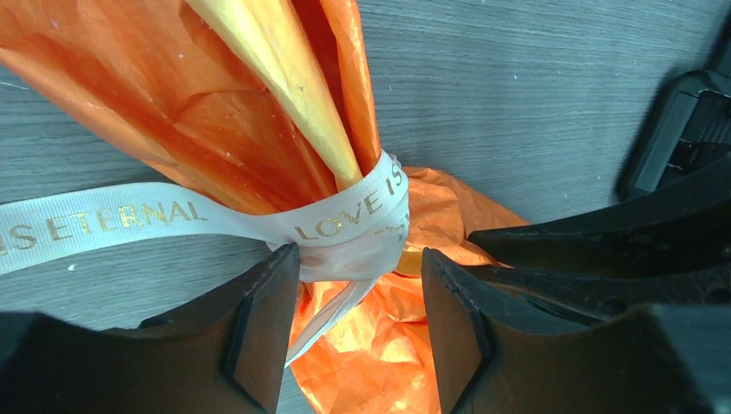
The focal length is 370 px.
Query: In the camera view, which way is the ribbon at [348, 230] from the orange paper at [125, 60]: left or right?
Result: right
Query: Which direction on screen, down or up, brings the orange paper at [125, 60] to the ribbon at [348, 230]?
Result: down
